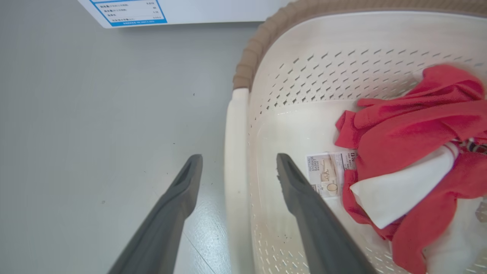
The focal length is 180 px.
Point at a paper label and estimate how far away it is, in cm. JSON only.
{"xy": [327, 164], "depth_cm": 23.5}
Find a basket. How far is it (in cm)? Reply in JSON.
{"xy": [337, 51], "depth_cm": 15.5}
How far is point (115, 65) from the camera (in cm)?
24.2
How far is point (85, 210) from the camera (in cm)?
21.8
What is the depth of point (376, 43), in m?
0.149
